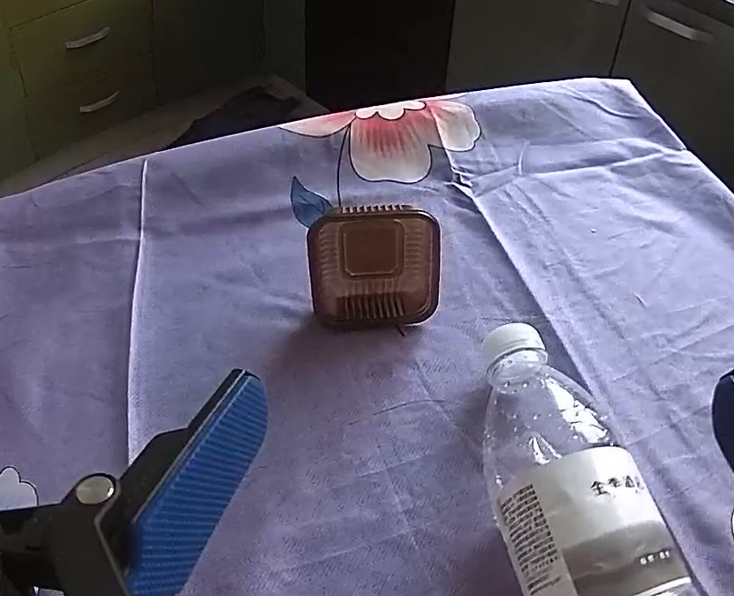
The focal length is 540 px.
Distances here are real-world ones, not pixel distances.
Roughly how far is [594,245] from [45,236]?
0.392m

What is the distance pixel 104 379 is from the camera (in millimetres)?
284

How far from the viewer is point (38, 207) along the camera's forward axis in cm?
34.7

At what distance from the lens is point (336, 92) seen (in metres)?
1.572

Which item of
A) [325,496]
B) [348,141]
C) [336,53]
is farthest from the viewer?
[336,53]

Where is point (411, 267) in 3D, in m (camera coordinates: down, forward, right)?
(-0.017, 0.292, 0.024)

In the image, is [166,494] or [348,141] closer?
[166,494]

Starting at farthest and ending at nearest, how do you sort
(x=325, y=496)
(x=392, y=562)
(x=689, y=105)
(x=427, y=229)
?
(x=689, y=105) > (x=427, y=229) > (x=325, y=496) > (x=392, y=562)

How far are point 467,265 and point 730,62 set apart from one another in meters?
0.675

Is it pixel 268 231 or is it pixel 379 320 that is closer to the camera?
pixel 379 320

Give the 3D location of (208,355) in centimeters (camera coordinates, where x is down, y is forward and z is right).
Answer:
(3.3, 29.7, -9.0)

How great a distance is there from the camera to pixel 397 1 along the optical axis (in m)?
1.172

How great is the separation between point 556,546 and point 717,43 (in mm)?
827

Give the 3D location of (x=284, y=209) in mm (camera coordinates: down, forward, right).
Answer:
(-60, 374, -58)

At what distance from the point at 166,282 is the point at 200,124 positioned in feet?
5.208

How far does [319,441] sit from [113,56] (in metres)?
1.615

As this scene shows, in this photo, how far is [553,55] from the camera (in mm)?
921

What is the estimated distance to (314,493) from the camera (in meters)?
0.247

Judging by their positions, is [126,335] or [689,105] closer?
[126,335]

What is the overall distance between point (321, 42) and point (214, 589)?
1.570 m

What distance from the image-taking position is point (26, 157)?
1.436 metres

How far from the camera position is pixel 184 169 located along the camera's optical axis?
375mm

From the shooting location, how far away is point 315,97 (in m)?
1.676
